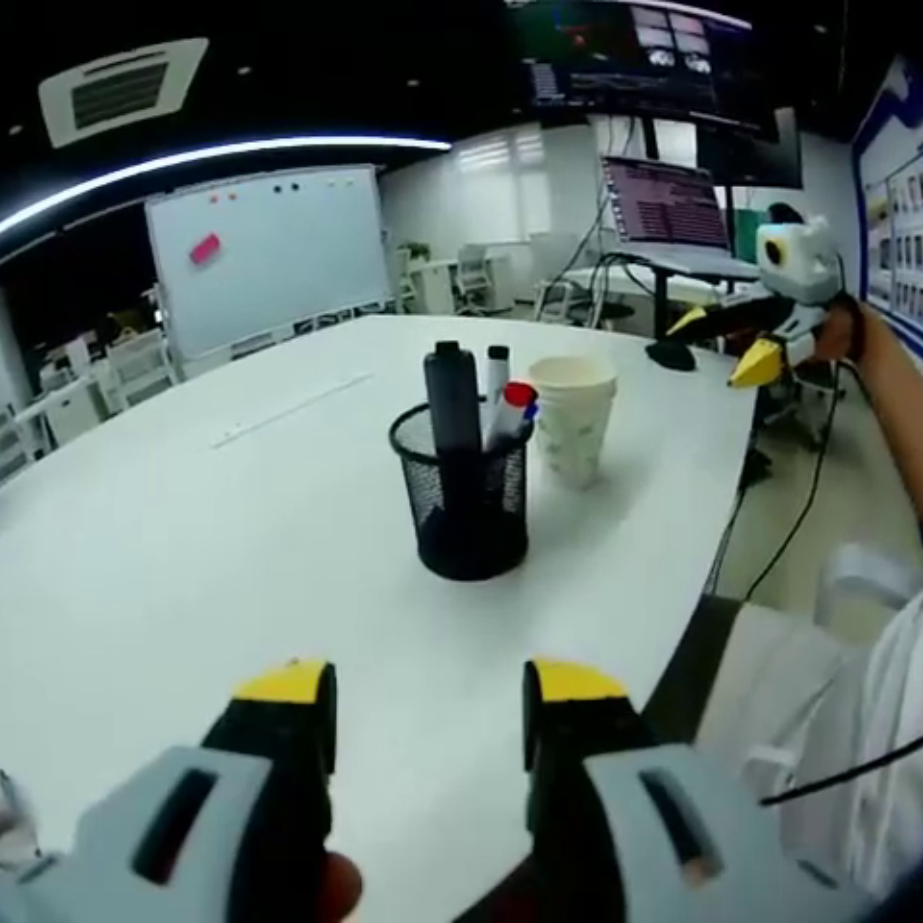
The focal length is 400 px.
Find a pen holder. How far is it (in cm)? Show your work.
Position in the image: (466, 500)
Endpoints: (408, 491), (523, 495)
Size in the image = √((523 − 408)² + (495 − 491)²) = 115 px
Real size ≈ 7.0 cm
Distance from the camera = focal length × real size ÷ size in the image = 400 × 7.0 ÷ 115 = 24.3 cm
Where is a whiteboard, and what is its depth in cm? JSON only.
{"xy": [300, 254], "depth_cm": 127.2}
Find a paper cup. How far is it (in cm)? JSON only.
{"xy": [573, 460], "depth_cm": 31.4}
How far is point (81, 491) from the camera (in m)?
0.49
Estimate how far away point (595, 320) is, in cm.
200.4
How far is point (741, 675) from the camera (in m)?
0.24
